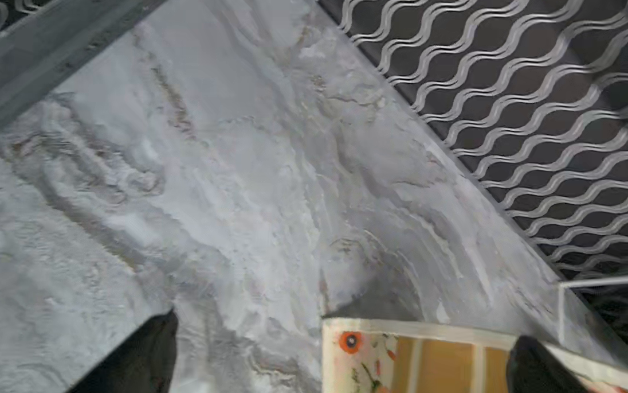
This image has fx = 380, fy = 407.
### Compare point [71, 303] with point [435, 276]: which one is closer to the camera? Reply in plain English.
Between point [435, 276] and point [71, 303], the nearer to the camera turns out to be point [71, 303].

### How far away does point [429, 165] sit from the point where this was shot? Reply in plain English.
The depth of point [429, 165] is 0.569m.

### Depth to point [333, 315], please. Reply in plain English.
The image puts point [333, 315] at a depth of 0.413m.

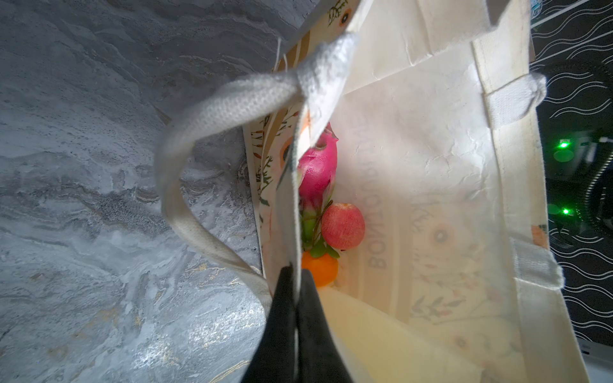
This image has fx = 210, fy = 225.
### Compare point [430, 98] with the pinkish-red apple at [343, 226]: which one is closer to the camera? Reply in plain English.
Between the pinkish-red apple at [343, 226] and point [430, 98], the nearer to the camera turns out to be point [430, 98].

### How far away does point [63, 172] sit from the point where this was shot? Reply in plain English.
The depth of point [63, 172] is 0.226m.

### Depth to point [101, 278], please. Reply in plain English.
The image puts point [101, 278] at a depth of 0.228m.

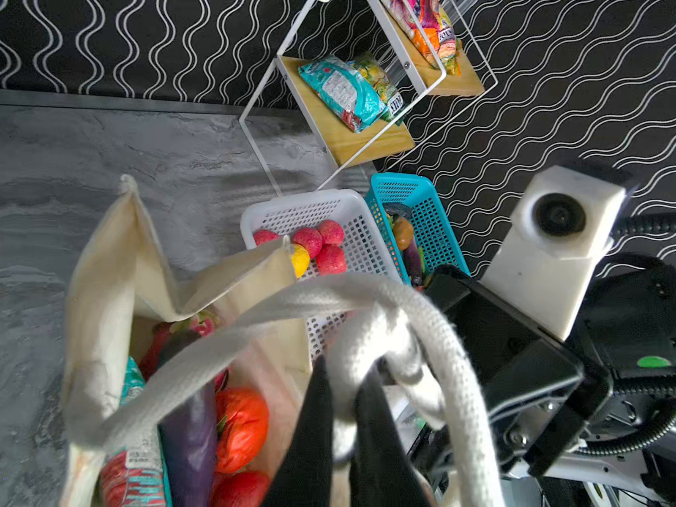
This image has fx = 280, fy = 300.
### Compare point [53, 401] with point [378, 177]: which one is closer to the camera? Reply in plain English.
Between point [378, 177] and point [53, 401], the nearer to the camera turns out to be point [53, 401].

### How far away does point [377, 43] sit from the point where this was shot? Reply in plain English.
The depth of point [377, 43] is 0.639m.

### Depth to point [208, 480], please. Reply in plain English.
The image puts point [208, 480] at a depth of 0.282m.

